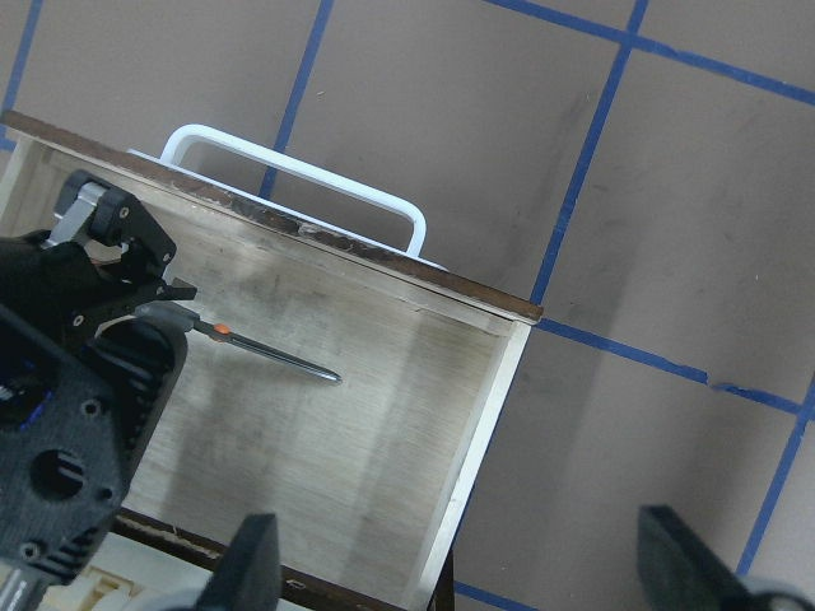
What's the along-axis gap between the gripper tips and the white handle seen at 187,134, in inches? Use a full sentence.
Only counting the approach direction, the white handle seen at 187,134 is forward of the fingertip plane by 8 in.

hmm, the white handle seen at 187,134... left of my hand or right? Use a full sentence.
In the photo, the white handle seen at 187,134 is found to the left of the gripper.

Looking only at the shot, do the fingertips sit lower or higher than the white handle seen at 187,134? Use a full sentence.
In the shot, the fingertips appear lower than the white handle seen at 187,134.

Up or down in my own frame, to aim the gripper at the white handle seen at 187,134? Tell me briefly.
It's up.

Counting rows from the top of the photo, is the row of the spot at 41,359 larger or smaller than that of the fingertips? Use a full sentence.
The row number is smaller for the spot at 41,359.

